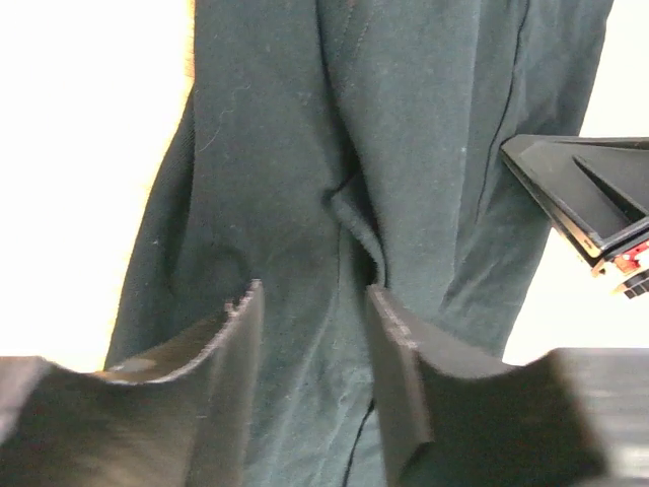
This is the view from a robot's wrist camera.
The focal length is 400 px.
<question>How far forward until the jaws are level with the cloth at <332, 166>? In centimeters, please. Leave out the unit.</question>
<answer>4.2</answer>
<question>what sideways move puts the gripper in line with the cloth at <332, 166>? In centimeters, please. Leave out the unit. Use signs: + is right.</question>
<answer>0.6</answer>
